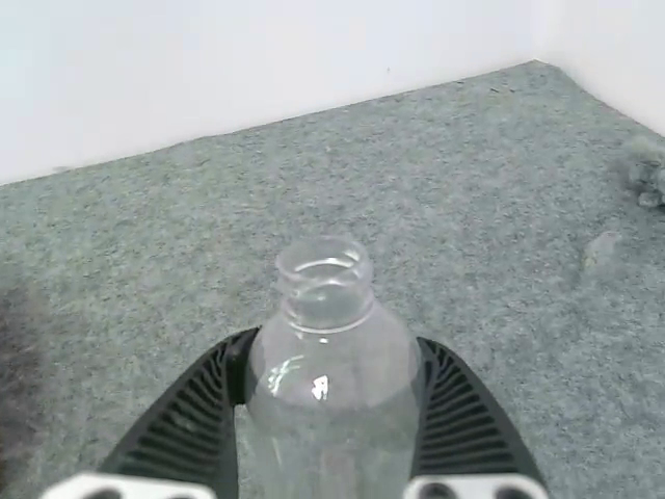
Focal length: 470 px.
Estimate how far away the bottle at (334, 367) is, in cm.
11.4
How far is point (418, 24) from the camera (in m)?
0.423
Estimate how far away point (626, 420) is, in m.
0.225
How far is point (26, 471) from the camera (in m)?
0.232
